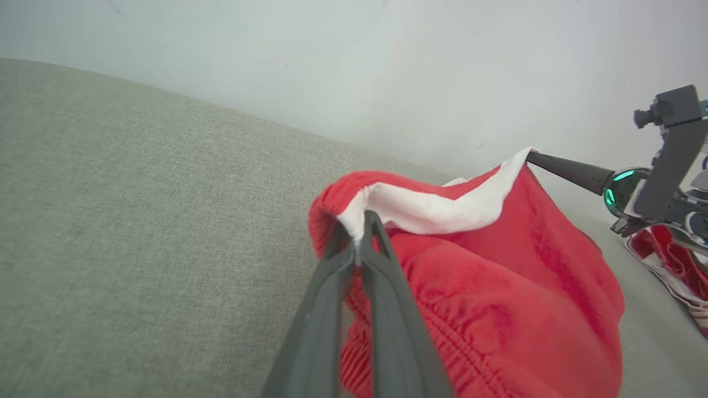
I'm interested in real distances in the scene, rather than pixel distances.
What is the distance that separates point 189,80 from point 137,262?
1.111 ft

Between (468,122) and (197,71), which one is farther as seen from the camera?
(468,122)

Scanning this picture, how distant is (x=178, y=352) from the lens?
99mm

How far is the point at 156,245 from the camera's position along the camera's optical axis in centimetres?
12.4

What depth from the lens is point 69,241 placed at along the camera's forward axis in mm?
112

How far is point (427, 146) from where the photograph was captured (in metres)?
0.466

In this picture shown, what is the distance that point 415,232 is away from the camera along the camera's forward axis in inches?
4.68

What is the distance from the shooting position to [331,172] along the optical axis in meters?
0.222

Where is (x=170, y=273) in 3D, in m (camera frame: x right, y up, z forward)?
(-0.083, -0.029, 0.118)

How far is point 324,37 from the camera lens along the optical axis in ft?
1.112

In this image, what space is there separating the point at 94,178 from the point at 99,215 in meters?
0.030

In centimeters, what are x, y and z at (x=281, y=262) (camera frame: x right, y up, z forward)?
(-3.9, -2.8, 14.1)

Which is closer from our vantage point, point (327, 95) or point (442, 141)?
point (327, 95)

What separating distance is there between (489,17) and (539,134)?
23.6 cm

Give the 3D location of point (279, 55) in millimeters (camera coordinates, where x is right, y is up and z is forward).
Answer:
(-99, 205, 347)

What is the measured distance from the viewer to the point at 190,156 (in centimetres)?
17.5

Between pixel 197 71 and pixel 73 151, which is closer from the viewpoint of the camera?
pixel 73 151

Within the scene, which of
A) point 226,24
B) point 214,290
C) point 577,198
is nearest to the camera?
point 214,290

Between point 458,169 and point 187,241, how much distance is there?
48.2 centimetres

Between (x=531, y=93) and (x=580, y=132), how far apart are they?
0.154 m

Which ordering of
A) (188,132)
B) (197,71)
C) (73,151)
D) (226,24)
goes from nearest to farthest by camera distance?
(73,151)
(188,132)
(226,24)
(197,71)

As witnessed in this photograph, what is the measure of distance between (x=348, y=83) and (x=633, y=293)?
0.431m

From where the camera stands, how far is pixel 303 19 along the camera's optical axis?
1.061 ft
